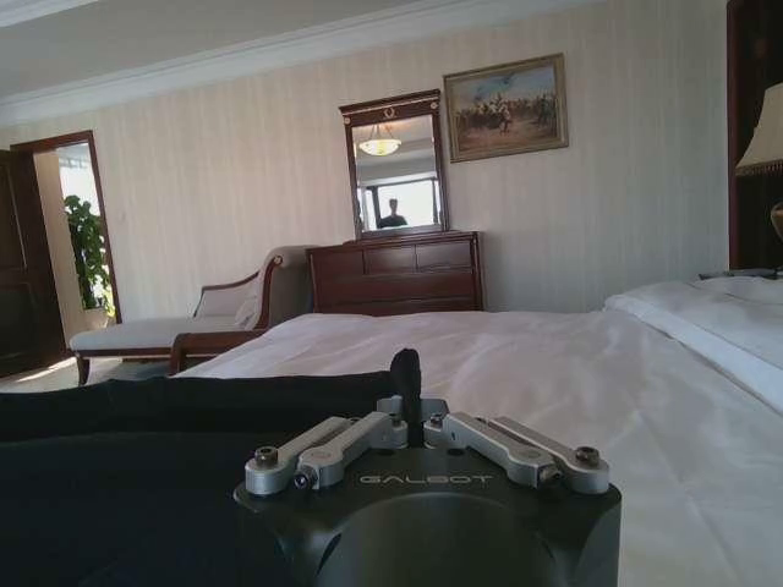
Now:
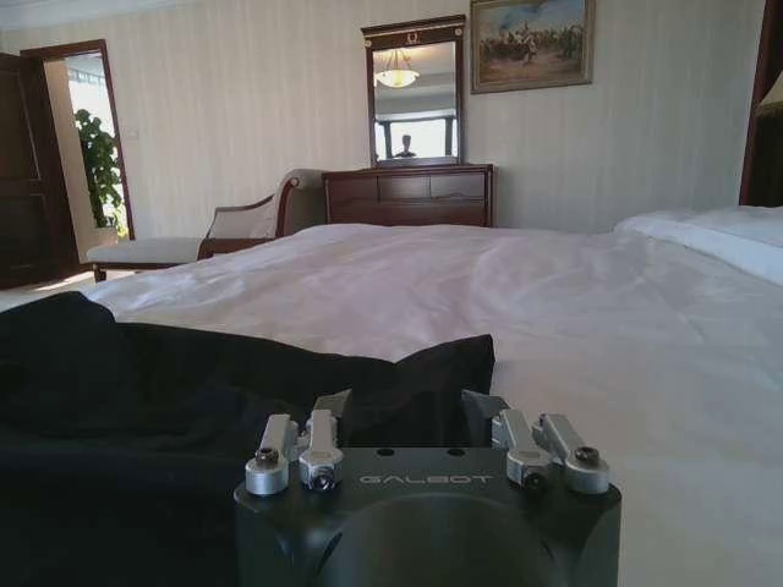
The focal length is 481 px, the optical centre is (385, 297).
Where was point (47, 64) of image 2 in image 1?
[36, 155]
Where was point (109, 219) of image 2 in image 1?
[98, 300]
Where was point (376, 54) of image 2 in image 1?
[355, 130]
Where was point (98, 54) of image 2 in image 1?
[86, 144]
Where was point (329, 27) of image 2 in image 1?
[309, 107]
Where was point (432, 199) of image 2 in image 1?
[419, 269]
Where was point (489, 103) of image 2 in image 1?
[470, 170]
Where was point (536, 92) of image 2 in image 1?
[515, 158]
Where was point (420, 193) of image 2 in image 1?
[407, 264]
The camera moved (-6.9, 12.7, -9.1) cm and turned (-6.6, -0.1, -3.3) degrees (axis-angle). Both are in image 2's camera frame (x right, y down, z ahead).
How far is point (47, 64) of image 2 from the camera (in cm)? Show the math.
In image 1: (36, 155)
Lens distortion: small
With the camera's turn undone = (36, 155) rotated by (6.6, 0.1, 3.3) degrees = (32, 71)
Shift in x = 32 - 47 = -15 px
Pixels from centre = 32 - 385 = -353 px
Depth = (focal length × move right - pixels from centre × move ahead) / shift = (481 × (-6.9) - (-353) × (-9.1)) / (-15) = (-3318.9 - 3212.3) / (-15) = -6531.2 / (-15) = 435.4 cm
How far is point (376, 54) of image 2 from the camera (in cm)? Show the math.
In image 1: (355, 130)
Lens distortion: small
With the camera's turn undone = (355, 130) rotated by (6.6, 0.1, 3.3) degrees = (366, 64)
Shift in x = 366 - 376 = -10 px
Pixels from centre = 366 - 385 = -19 px
Depth = (focal length × move right - pixels from centre × move ahead) / shift = (481 × (-6.9) - (-19) × (-9.1)) / (-10) = (-3318.9 - 172.9) / (-10) = -3491.8 / (-10) = 349.2 cm
